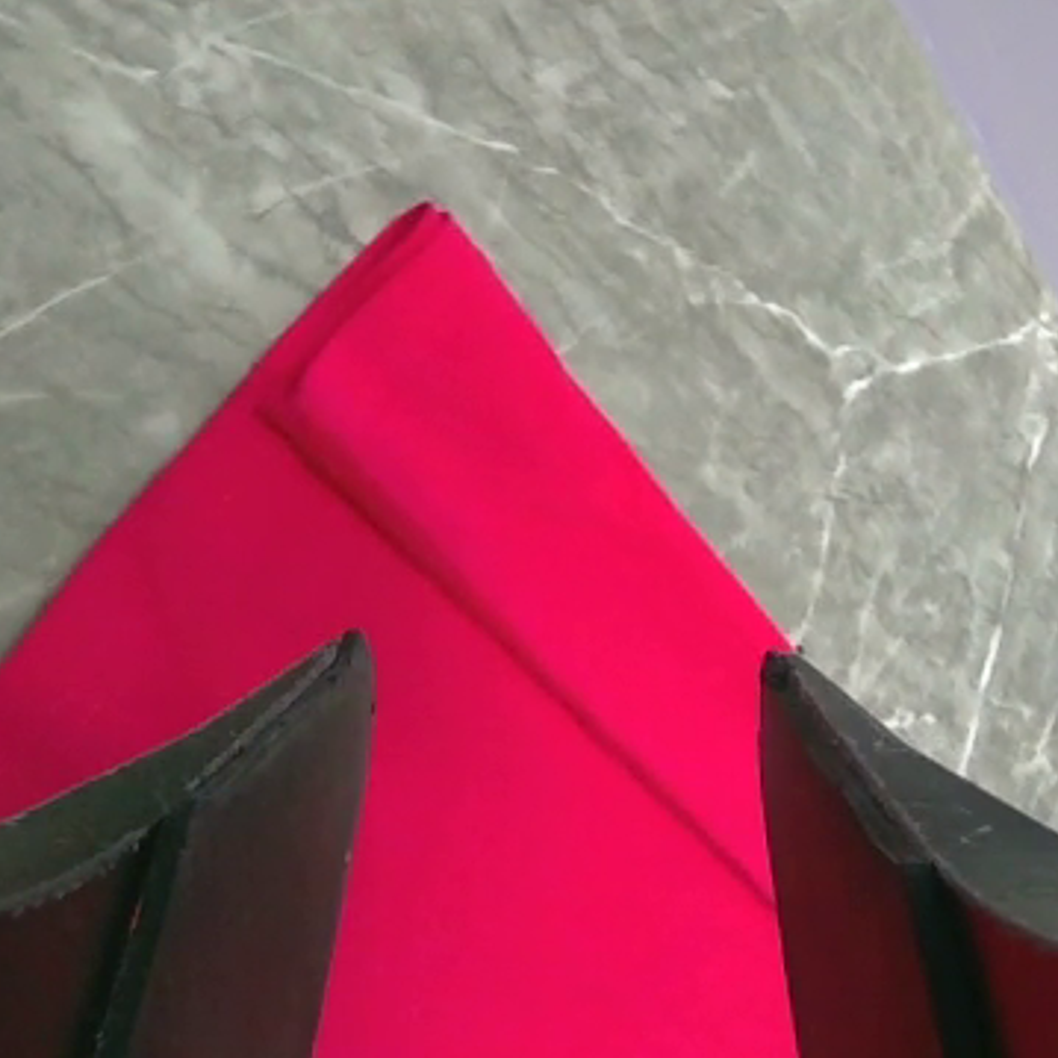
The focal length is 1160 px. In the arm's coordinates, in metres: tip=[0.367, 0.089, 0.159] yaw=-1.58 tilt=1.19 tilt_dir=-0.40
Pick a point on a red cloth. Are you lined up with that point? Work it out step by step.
Red cloth: at (558, 1050)
Going straight down, the gripper lands at: (138, 678)
Offset right in the image: about 0.128 m
Offset up in the image: about -0.102 m
Image right, in the arm's axes = (cos(yaw), sin(yaw)) = (cos(-1.58), sin(-1.58)) = (-0.009, -1.000)
Image up, in the arm's axes = (-sin(yaw), cos(yaw)) = (1.000, -0.009)
Move = offset right * image right + offset up * image up = 0.128 * (-0.009, -1.000) + (-0.102) * (1.000, -0.009) = (-0.103, -0.127) m
Goal = tip + move = (0.367, 0.089) + (-0.103, -0.127) = (0.264, -0.038) m
Distance to move = sqrt((-0.103)^2 + (-0.127)^2) = 0.164 m
Lined up (within 0.02 m)? 0.164 >= 0.02, so no
